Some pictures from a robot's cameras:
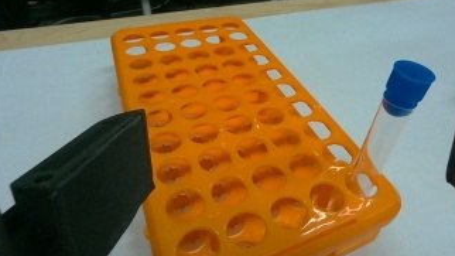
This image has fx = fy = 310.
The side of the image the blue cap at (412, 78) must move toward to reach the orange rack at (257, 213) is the left.
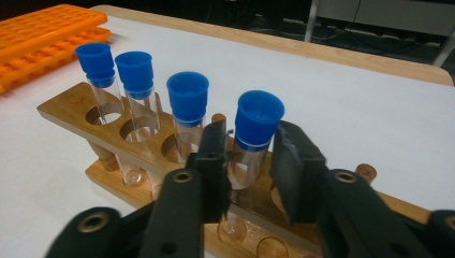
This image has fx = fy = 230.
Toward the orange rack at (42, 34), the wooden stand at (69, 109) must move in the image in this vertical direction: up.
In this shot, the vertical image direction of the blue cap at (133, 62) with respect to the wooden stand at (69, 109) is up.
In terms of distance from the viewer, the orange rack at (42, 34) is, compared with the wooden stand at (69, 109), farther.
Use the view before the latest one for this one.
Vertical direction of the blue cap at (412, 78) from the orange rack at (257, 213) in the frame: up
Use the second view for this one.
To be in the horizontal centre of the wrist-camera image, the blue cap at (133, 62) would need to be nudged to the right.
